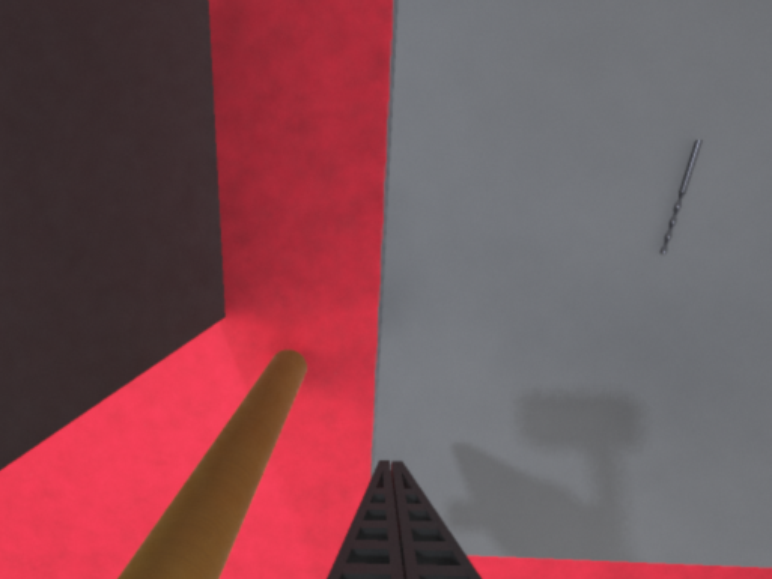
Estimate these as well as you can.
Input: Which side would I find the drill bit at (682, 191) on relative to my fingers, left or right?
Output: I'd say right.
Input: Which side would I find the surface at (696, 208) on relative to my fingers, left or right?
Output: I'd say right.
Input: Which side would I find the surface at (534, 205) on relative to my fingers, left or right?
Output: I'd say right.
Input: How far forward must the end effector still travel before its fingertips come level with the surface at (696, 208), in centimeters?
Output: 9.9 cm from the fingertips.
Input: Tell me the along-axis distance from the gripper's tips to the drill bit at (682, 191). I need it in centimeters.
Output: 9.6 cm from the fingertips.
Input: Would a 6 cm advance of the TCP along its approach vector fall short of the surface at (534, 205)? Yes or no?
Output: Yes.
